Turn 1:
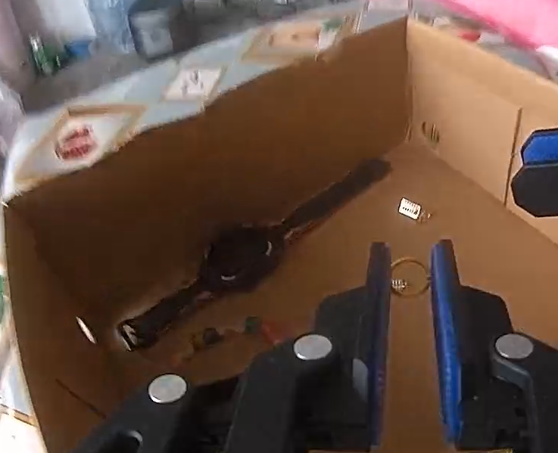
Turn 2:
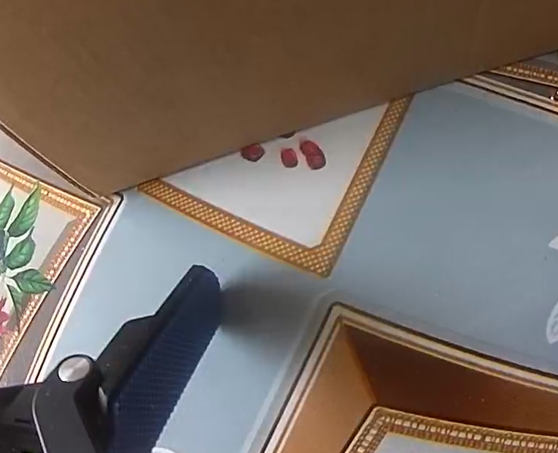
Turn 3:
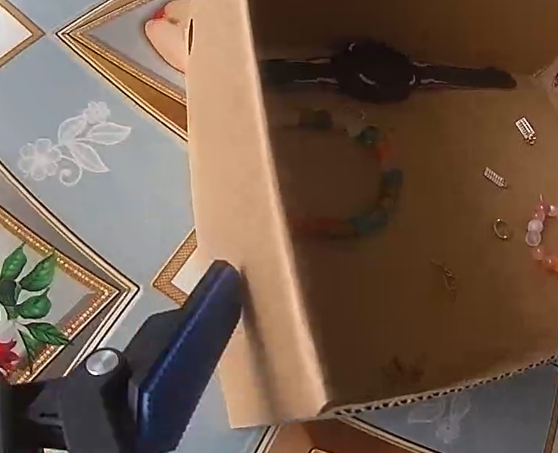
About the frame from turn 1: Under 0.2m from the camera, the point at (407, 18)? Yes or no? no
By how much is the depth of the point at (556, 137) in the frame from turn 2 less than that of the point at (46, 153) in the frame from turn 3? 0.090m
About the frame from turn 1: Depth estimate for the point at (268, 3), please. 1.811m
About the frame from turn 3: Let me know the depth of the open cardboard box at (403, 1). 0.249m
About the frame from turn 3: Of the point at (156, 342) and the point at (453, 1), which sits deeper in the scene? the point at (453, 1)
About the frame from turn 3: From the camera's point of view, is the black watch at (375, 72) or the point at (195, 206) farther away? the black watch at (375, 72)
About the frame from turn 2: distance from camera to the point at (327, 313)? 0.117m
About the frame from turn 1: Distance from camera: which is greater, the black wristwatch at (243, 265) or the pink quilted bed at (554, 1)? the pink quilted bed
